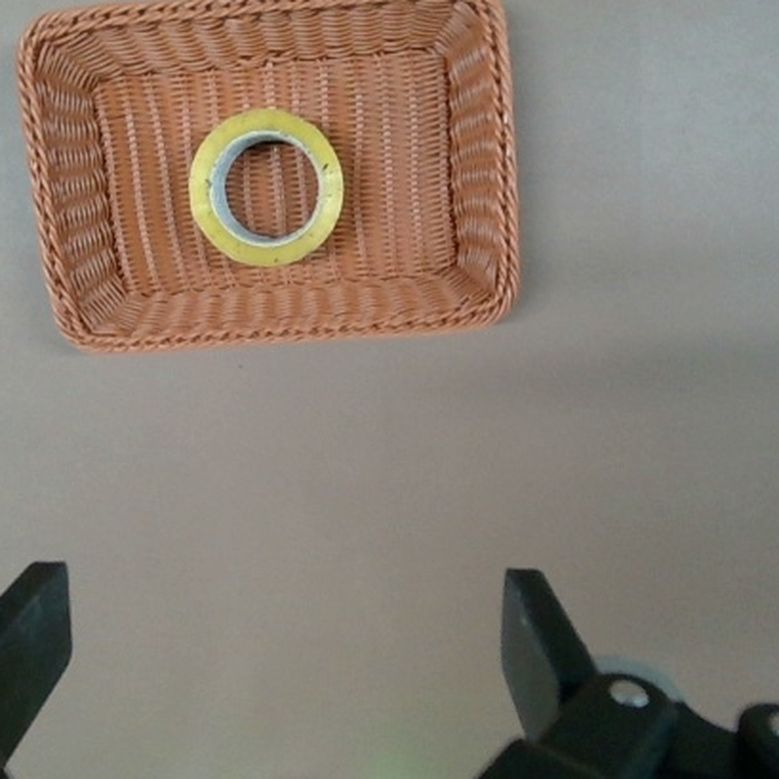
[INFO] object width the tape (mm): 112
